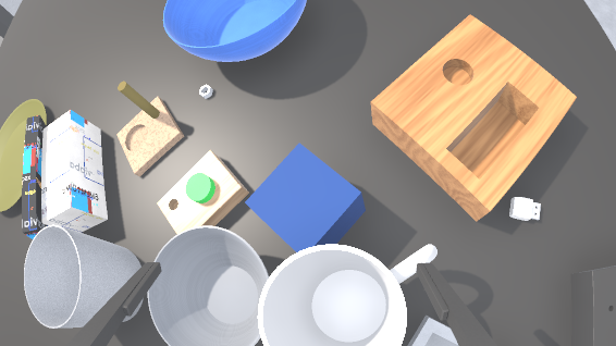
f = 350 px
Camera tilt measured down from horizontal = 68°
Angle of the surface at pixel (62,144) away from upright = 90°
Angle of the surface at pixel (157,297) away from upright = 18°
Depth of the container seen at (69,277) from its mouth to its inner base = 83 mm
